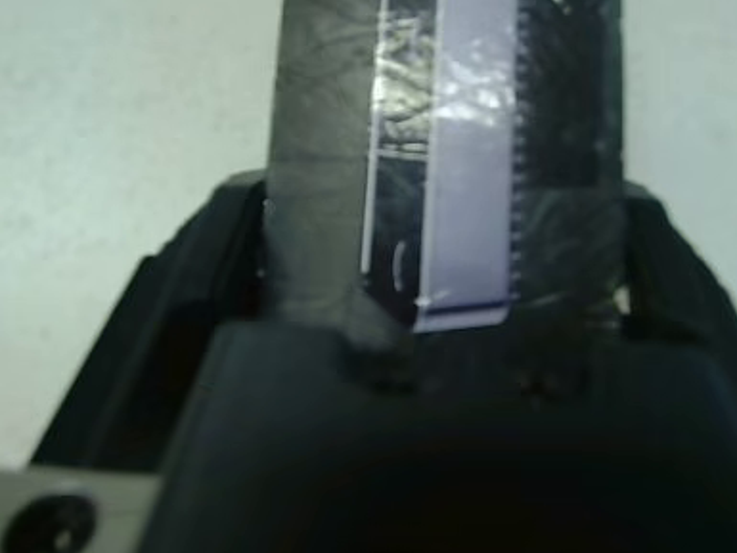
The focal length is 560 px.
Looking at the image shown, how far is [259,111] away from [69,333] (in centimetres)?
6.3

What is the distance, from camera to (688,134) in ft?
0.48

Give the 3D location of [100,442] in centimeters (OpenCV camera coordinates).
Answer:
(-2.9, 1.8, 6.6)

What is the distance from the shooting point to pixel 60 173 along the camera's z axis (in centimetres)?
12.6

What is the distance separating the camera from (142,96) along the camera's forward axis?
5.29 inches

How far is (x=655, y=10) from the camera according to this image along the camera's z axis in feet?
0.51

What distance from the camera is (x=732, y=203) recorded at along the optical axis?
0.464 ft

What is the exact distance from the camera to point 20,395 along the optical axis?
0.11m

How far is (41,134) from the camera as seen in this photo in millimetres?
128

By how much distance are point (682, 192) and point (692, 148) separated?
1.5cm

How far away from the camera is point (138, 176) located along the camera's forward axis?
128 millimetres

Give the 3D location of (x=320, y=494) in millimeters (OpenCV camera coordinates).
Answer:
(-4, 17, 47)

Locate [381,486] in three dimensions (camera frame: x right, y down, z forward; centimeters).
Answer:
(0.1, 1.7, 4.7)

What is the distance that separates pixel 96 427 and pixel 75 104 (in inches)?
3.60

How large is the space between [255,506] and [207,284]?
0.137ft

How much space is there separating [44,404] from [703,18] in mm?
197

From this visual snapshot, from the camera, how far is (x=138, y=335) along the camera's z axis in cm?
7.7
